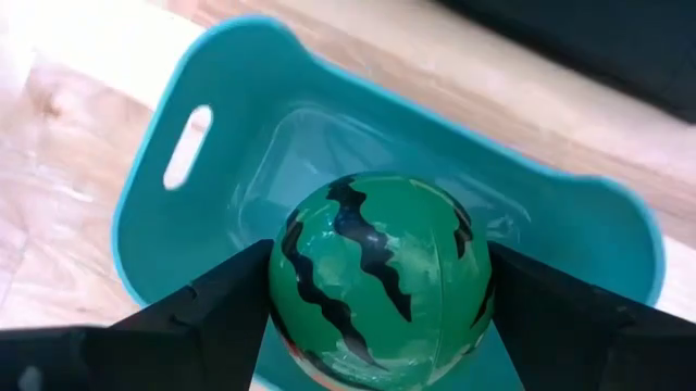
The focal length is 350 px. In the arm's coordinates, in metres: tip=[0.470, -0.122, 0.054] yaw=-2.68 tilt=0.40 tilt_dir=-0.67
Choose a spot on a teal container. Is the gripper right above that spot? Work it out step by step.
Teal container: pixel (310, 126)
Where the gripper would land: (383, 260)
Offset right in the image ~ -0.038 m
Offset up in the image ~ 0.054 m
Image right, in the arm's axes = (cos(yaw), sin(yaw)) = (cos(-2.68), sin(-2.68)) = (-0.895, -0.445)
Image up, in the arm's axes = (-sin(yaw), cos(yaw)) = (0.445, -0.895)
Move = offset right * image right + offset up * image up = -0.038 * (-0.895, -0.445) + 0.054 * (0.445, -0.895) = (0.058, -0.031) m
Target = tip + move = (0.470, -0.122) + (0.058, -0.031) = (0.528, -0.153) m
Distance to move = sqrt(0.058**2 + (-0.031)**2) = 0.066 m
Lined up (within 0.02 m)? 0.066 >= 0.02, so no
